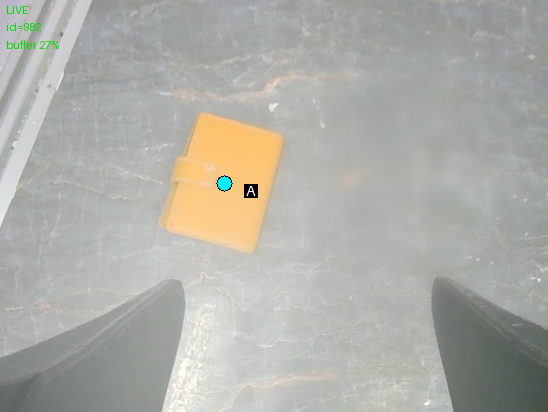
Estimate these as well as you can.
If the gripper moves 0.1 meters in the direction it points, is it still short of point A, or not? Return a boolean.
true
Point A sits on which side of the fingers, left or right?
left
